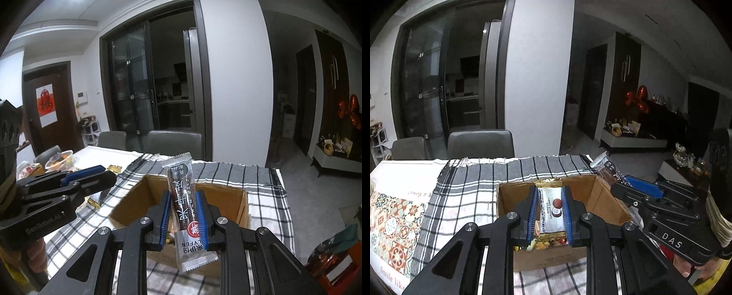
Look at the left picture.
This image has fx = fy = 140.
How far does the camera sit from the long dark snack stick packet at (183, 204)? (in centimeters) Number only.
11.2
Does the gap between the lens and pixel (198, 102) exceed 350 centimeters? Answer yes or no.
no
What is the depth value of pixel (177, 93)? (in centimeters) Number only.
358.5
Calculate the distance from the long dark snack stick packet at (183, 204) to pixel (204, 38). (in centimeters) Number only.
142.5
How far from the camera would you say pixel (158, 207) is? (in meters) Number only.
0.094
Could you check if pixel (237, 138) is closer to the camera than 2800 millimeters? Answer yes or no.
yes
